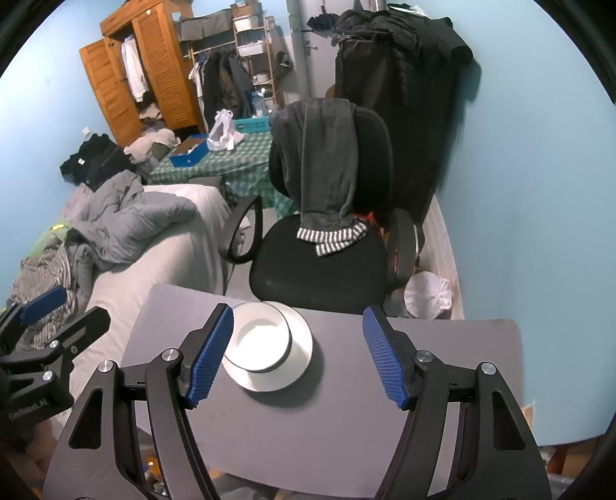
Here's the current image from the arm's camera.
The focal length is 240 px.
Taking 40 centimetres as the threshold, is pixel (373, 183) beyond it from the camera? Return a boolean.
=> true
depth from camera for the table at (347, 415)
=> approx. 34.8 centimetres
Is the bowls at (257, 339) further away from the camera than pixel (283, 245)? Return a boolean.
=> false
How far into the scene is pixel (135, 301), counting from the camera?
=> approx. 81.6 centimetres
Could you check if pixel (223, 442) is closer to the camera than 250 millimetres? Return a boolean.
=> false
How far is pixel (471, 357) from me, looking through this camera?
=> approx. 36.4 centimetres
